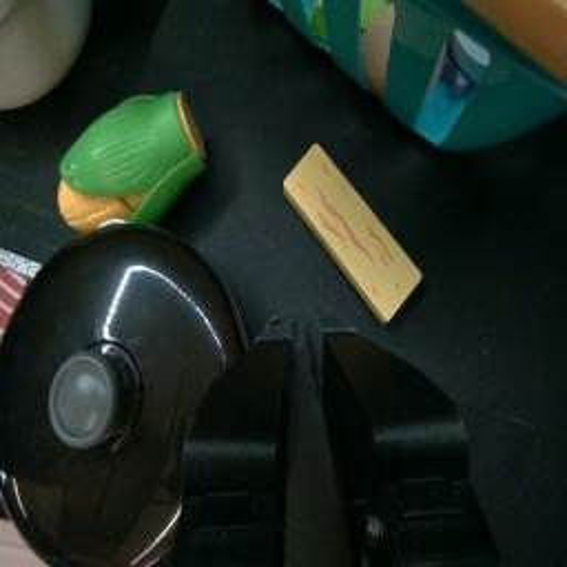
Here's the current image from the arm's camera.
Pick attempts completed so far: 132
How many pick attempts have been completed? 132 pick attempts
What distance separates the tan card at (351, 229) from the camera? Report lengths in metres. 0.169 meters.
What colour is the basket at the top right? The basket is teal.
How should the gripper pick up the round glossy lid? Close the jaws around the grey knob in its middle and lift it straight up, since the shiny surface could be slippery.
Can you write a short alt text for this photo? A black gripper over a dark surface with a toy ear of corn, a flat yellow block, a glossy black lid and part of a basket.
